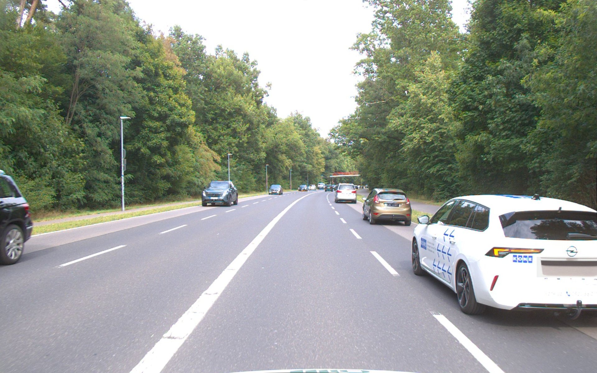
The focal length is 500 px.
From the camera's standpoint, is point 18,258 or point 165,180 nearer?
point 18,258

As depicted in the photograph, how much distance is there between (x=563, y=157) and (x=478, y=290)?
55.9 feet

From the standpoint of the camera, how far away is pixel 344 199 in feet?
142

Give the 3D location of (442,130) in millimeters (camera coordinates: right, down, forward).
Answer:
(11086, -4014, 40055)

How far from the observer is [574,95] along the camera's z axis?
17055 mm

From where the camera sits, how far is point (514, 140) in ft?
81.3

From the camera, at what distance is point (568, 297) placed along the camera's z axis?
408 cm

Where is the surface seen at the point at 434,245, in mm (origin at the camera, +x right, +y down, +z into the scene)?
(2055, 921, 7867)

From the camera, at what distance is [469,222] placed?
666cm

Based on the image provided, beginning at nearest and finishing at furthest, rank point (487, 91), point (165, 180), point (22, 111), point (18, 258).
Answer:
point (18, 258) < point (22, 111) < point (487, 91) < point (165, 180)

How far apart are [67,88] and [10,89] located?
33.4 ft

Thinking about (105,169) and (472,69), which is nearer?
(472,69)

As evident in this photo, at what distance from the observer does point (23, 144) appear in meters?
26.5

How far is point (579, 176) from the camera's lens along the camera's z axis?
67.3ft

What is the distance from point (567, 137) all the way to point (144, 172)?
3473 centimetres

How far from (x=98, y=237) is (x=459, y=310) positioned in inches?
426

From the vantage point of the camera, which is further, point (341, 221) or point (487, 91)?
point (487, 91)

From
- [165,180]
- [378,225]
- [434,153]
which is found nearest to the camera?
[378,225]

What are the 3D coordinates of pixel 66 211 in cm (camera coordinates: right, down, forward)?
(-1358, 151, 2879)

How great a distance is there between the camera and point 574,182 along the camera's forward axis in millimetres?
20601

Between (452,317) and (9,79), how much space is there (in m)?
25.7

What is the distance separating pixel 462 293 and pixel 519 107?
67.3 feet

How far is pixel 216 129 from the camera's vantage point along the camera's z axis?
72.9 metres
